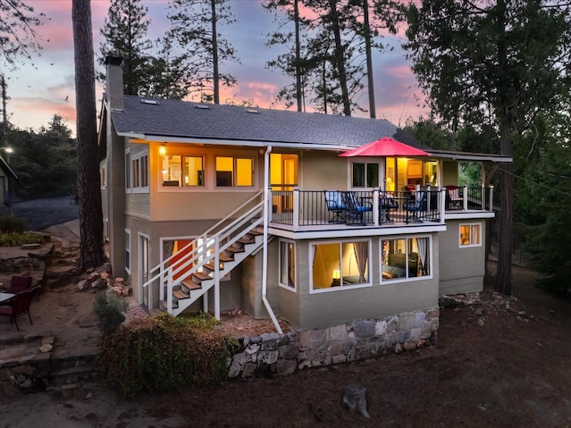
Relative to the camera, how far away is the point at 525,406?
9048mm

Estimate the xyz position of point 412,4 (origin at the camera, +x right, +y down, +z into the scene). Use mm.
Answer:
(4889, -8089, 15370)

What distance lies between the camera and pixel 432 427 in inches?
315

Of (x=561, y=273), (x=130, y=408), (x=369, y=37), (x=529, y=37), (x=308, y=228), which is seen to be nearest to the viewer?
(x=130, y=408)

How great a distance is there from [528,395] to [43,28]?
19.3 m

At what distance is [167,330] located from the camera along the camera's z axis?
8643 millimetres

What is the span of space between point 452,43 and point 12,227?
20.4 m

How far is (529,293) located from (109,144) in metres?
19.0

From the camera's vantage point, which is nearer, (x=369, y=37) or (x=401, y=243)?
(x=401, y=243)

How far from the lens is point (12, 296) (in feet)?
33.2

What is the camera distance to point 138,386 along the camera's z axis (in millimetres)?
8269

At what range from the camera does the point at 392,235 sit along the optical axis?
36.8ft

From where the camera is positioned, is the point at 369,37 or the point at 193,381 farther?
the point at 369,37

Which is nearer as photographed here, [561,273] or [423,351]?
[423,351]

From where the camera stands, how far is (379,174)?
47.6ft

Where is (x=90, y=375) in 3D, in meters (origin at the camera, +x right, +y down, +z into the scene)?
(-4.27, 3.55, 8.75)

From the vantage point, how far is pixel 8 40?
14574mm

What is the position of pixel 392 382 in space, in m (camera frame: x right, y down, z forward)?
(2.58, 4.07, 9.61)

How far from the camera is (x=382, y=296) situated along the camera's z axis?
36.3ft

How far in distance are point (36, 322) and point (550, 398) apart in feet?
43.2

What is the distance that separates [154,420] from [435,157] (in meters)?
11.6

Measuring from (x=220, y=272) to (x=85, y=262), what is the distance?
7.69 metres

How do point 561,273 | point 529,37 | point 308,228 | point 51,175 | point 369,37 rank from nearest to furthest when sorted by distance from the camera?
1. point 308,228
2. point 529,37
3. point 561,273
4. point 369,37
5. point 51,175
